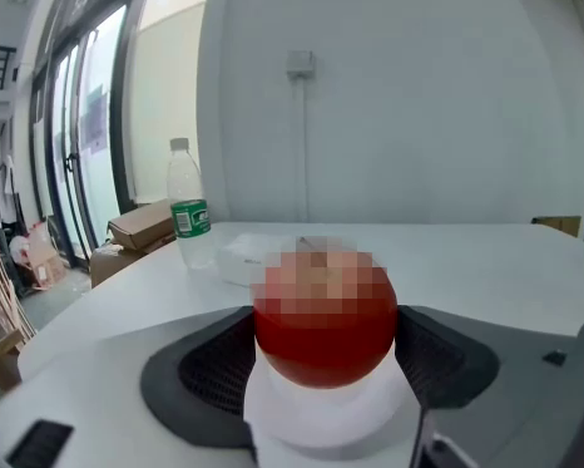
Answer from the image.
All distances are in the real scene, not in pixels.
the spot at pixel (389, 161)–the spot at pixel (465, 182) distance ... 30.3 cm
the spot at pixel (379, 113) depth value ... 47.0 cm
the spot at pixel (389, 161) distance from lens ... 51.5 cm
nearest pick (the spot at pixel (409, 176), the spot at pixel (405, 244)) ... the spot at pixel (405, 244)
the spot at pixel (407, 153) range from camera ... 49.3 cm
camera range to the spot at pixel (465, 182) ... 47.3 cm
